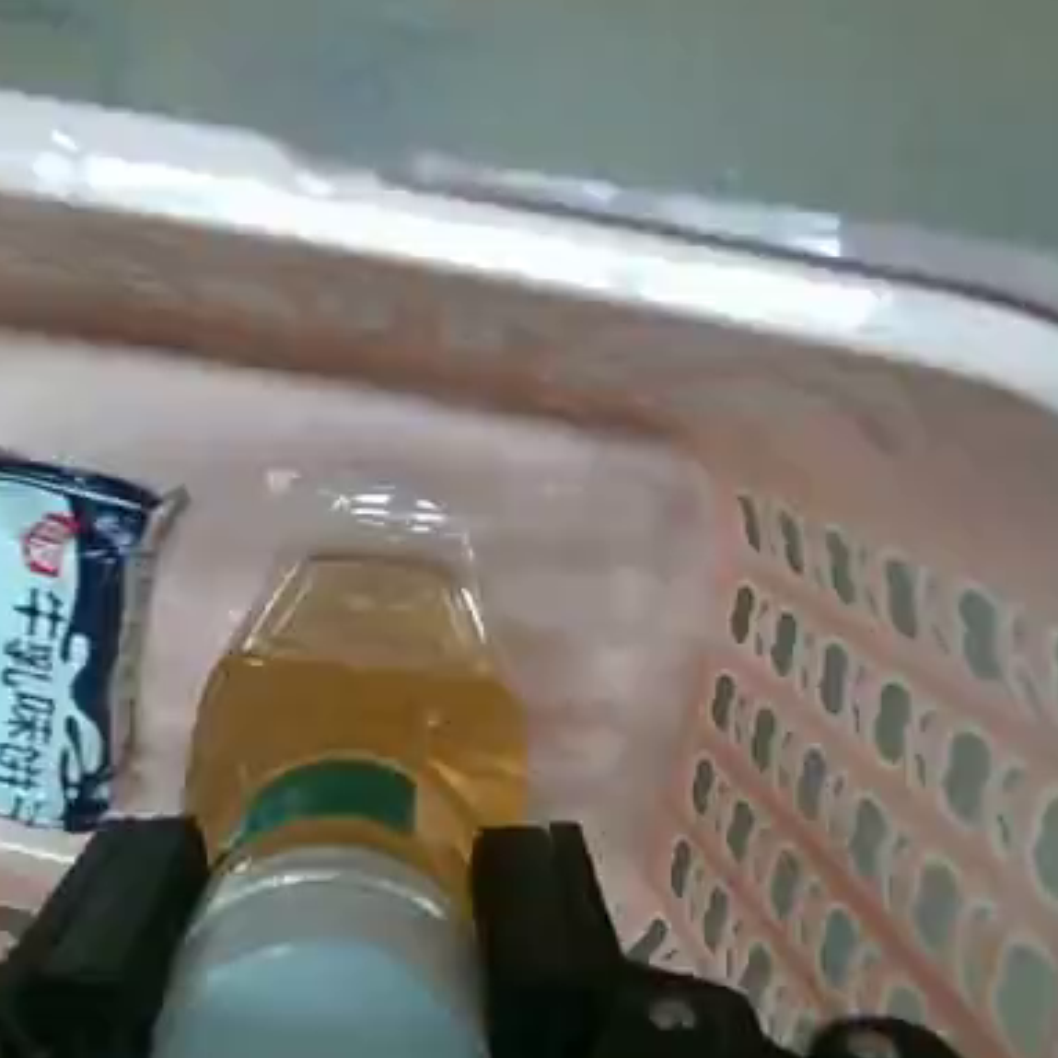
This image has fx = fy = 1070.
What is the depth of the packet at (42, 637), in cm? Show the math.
True span ≈ 8.9 cm
Opposite edges: (1, 816), (80, 472)
Apparent span = √((80 − 1)² + (816 − 472)²) = 353 px
Distance = focal length × true span / apparent span = 1070 × 8.9 / 353 = 27.0 cm
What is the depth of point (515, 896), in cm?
12.3
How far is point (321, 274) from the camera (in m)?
0.127
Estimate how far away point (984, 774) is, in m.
0.159
